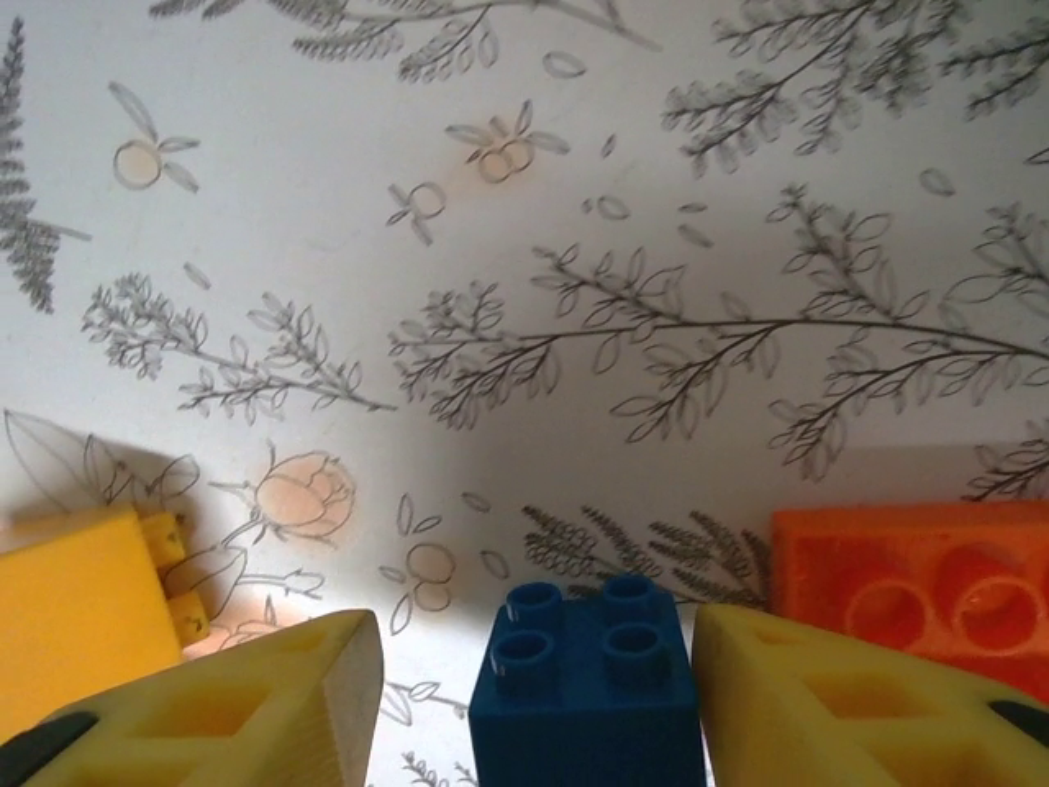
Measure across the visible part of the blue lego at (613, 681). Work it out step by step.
Actual size: about 3.0 cm
Opposite edges: (477, 681), (692, 681)
Size in pixels = 692 - 477 = 215 px
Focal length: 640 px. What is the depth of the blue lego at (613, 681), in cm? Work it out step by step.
Depth = focal length * actual size / size in pixels = 640 * 3.0 / 215 = 8.9 cm
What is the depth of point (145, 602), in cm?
10.8
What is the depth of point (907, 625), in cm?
10.0
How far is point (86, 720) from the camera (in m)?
0.06
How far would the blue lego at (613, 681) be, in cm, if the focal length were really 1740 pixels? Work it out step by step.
Depth = focal length * actual size / size in pixels = 1740 * 3.0 / 215 = 24.3 cm
